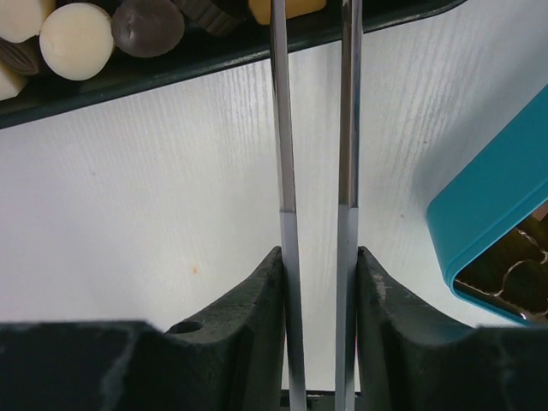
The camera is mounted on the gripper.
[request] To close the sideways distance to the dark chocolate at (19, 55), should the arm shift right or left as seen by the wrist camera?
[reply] Left.
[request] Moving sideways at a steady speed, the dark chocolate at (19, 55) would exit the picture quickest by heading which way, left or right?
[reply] Left.
